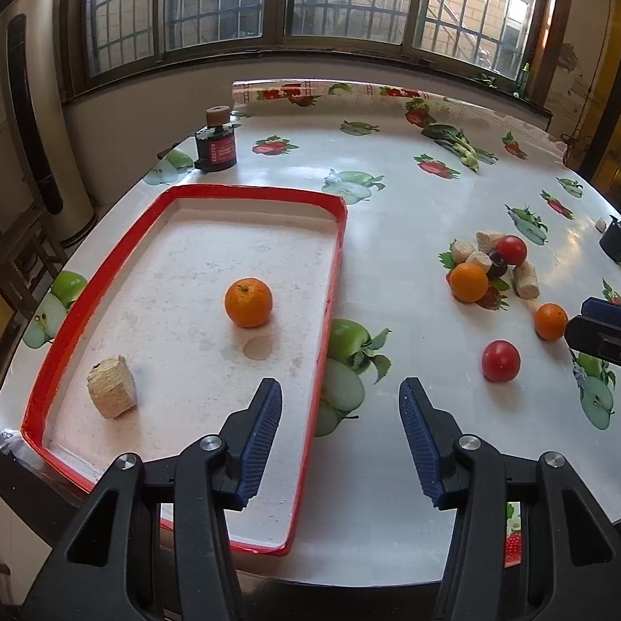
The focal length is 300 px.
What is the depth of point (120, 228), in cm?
26.5
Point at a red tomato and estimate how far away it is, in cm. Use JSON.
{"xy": [501, 361], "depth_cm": 19.2}
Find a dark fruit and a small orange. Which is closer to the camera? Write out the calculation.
Dark fruit: pixel (499, 268), depth: about 26.7 cm
Small orange: pixel (247, 301), depth: about 19.8 cm
Comparison: 19.8 < 26.7
Closer to the camera: small orange
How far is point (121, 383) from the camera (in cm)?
14.5
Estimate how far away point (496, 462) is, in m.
0.065
